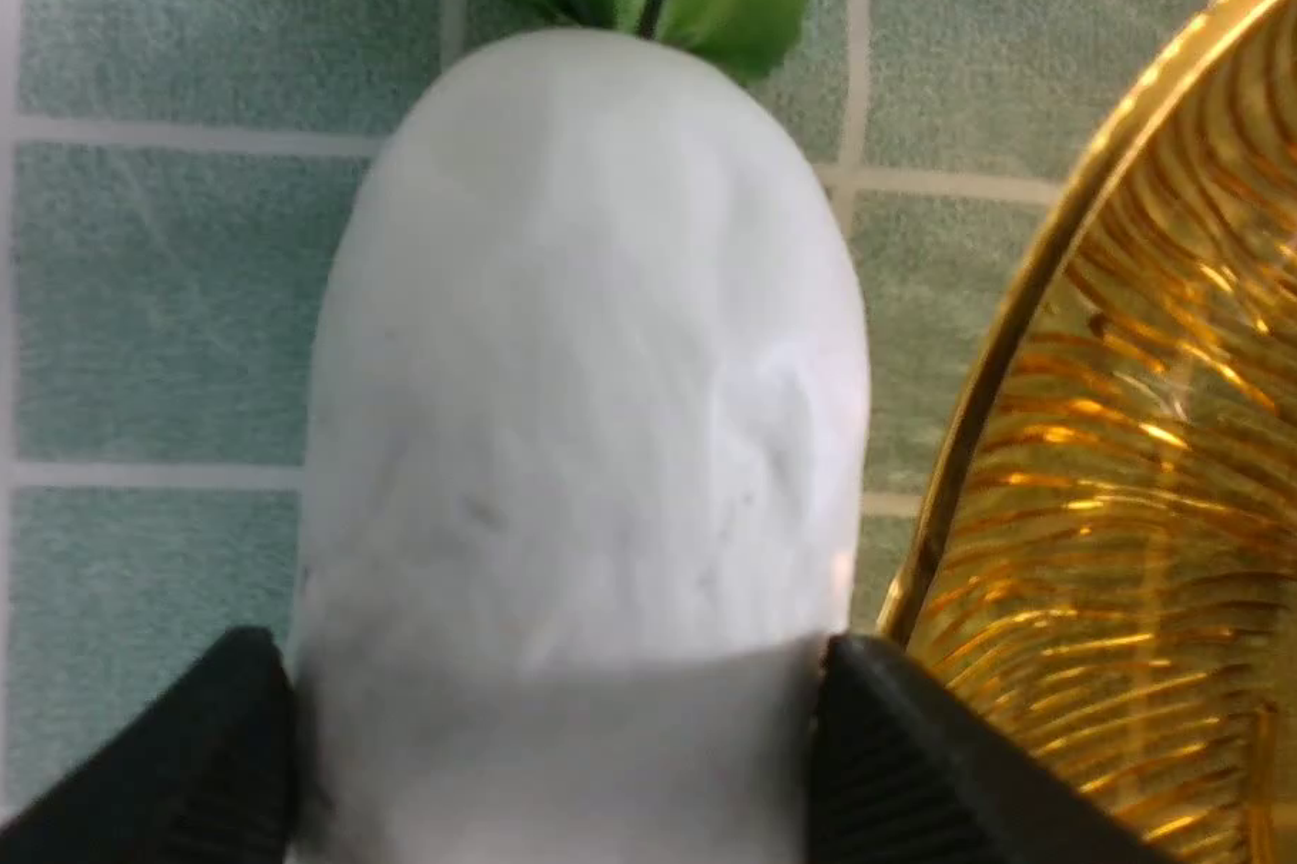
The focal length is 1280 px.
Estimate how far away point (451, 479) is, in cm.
10.0
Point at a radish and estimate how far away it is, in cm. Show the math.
Location: (587, 424)
Edges: (311, 378), (866, 411)
Span in pixels = √((866 - 311)² + (411 - 378)²) = 556 px
Physical span ≈ 4.6 cm
Distance = focal length · physical span / span in pixels = 1280 · 4.6 / 556 = 10.6 cm
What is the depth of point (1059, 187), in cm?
14.9
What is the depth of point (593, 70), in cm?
10.6
